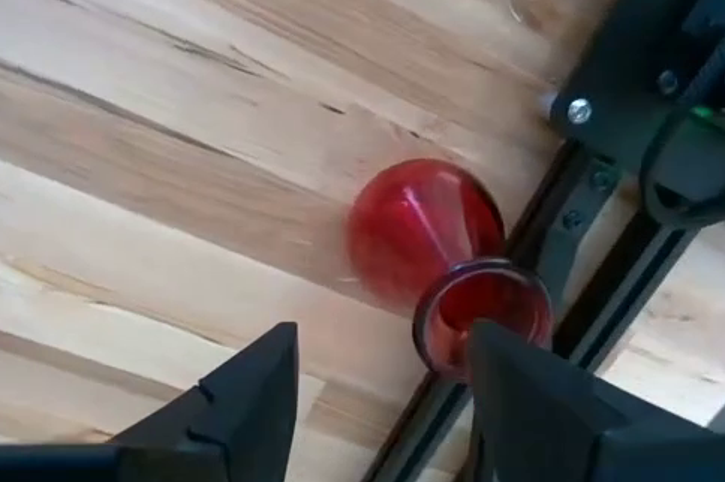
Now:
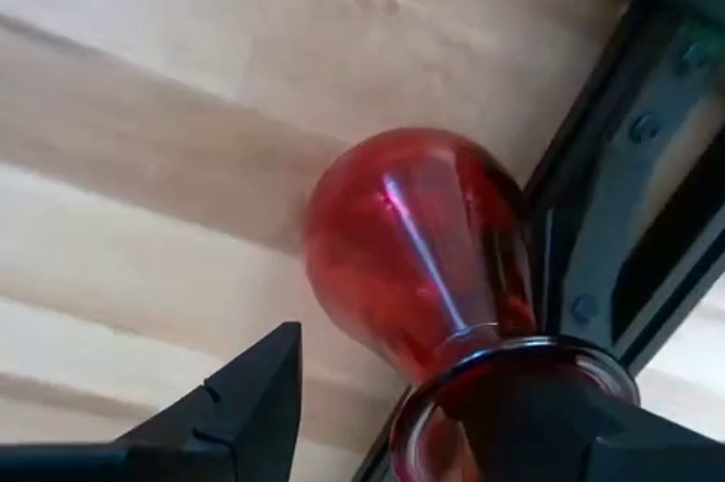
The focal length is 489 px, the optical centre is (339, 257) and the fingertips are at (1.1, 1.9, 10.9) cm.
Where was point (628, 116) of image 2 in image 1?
[561, 210]
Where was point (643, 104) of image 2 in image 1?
[571, 203]
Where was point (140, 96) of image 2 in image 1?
[245, 180]
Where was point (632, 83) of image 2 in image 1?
[565, 189]
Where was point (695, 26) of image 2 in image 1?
[597, 161]
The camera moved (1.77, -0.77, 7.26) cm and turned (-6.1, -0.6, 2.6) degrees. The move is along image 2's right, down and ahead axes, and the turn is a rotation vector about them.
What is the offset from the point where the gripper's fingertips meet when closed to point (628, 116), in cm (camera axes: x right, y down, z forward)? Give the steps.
Same point in image 1: (561, 210)
Lens distortion: small
Without the rotation = (561, 210) rotated by (6.1, 0.6, -2.6) degrees = (568, 146)
Disparity in x = 568 - 628 = -60 px
Pixels from centre = 568 - 339 = 229 px
Depth = (focal length * move right - pixels from centre * move ahead) / disparity = (489 * 1.77 - 229 * 7.26) / (-60) = (865.53 - 1662.54) / (-60) = -797.01 / (-60) = 13.3 cm
Right of the camera = (x - centre x) * depth / focal length = (628 - 339) * 13.3 / 489 = 7.9 cm
Down from the camera = (y - centre y) * depth / focal length = (116 - 257) * 13.3 / 489 = -3.8 cm
From the fingertips = (right, down, depth) - fingertips = (7.9, -3.8, 13.3) - (1.1, 1.9, 10.9) = (6.8, -5.7, 2.4) cm
Would closing now pinch that exact spot? no
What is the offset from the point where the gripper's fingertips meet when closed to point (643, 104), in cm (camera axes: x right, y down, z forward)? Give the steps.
Same point in image 1: (571, 203)
Lens distortion: small
Without the rotation = (571, 203) rotated by (6.1, 0.6, -2.6) degrees = (578, 138)
Disparity in x = 578 - 643 = -65 px
Pixels from centre = 578 - 339 = 239 px
Depth = (focal length * move right - pixels from centre * move ahead) / disparity = (489 * 1.77 - 239 * 7.26) / (-65) = (865.53 - 1735.14) / (-65) = -869.61 / (-65) = 13.4 cm
Right of the camera = (x - centre x) * depth / focal length = (643 - 339) * 13.4 / 489 = 8.3 cm
Down from the camera = (y - centre y) * depth / focal length = (104 - 257) * 13.4 / 489 = -4.2 cm
From the fingertips = (right, down, depth) - fingertips = (8.3, -4.2, 13.4) - (1.1, 1.9, 10.9) = (7.2, -6.1, 2.5) cm
Would closing now pinch that exact spot? no
